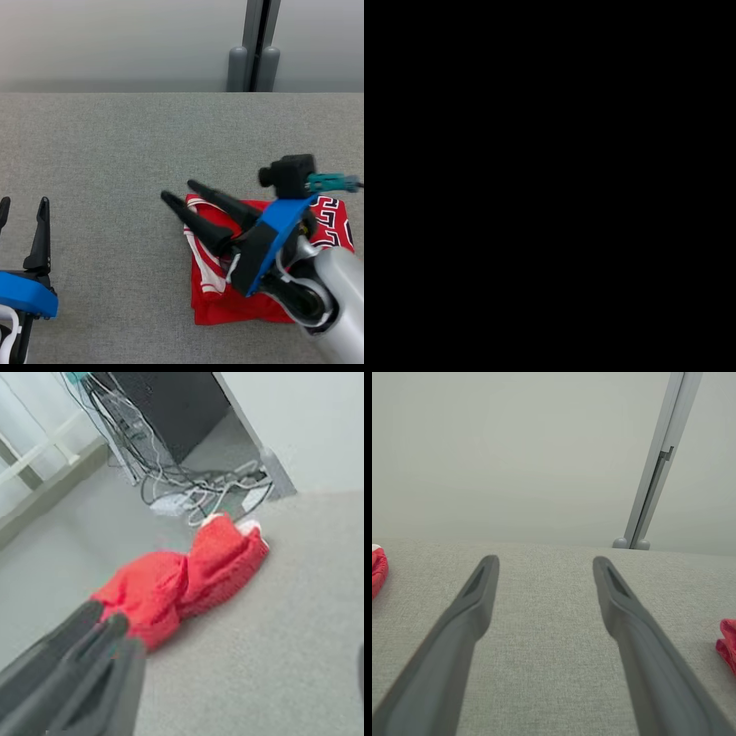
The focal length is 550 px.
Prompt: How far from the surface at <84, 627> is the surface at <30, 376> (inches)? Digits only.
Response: 99.3

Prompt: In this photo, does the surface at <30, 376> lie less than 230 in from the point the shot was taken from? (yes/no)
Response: Yes

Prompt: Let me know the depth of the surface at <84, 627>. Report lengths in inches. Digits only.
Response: 11.2

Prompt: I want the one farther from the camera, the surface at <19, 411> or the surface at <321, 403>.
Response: surface at <19, 411>

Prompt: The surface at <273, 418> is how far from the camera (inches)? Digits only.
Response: 40.7

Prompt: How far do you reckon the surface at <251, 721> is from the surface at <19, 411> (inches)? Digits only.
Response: 99.6

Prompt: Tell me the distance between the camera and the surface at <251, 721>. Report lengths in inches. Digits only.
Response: 13.5

